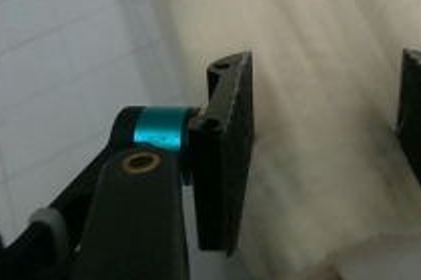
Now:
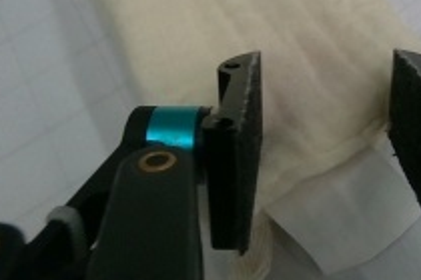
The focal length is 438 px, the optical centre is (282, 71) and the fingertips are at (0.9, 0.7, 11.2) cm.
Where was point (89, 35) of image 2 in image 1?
[145, 33]
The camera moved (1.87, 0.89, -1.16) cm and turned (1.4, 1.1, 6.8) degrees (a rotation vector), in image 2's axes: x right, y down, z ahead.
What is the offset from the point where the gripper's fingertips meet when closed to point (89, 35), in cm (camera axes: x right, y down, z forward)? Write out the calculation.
In image 1: (145, 33)
Lens distortion: small
Without the rotation = (145, 33) rotated by (-1.4, -1.1, -6.8) degrees = (133, 61)
Shift in x = 133 - 89 = 44 px
Pixels from centre = 133 - 282 = -149 px
Depth = (focal length × move right - pixels from centre × move ahead) / shift = (438 × 1.87 - (-149) × (-1.16)) / 44 = (819.06 - 172.84) / 44 = 646.22 / 44 = 14.7 cm
Right of the camera = (x - centre x) × depth / focal length = (89 - 282) × 14.7 / 438 = -6.5 cm
Down from the camera = (y - centre y) × depth / focal length = (35 - 71) × 14.7 / 438 = -1.2 cm
Offset = (right, down, depth) - fingertips = (-6.5, -1.2, 14.7) - (0.9, 0.7, 11.2) = (-7.4, -1.9, 3.5) cm
Between the fingers? no
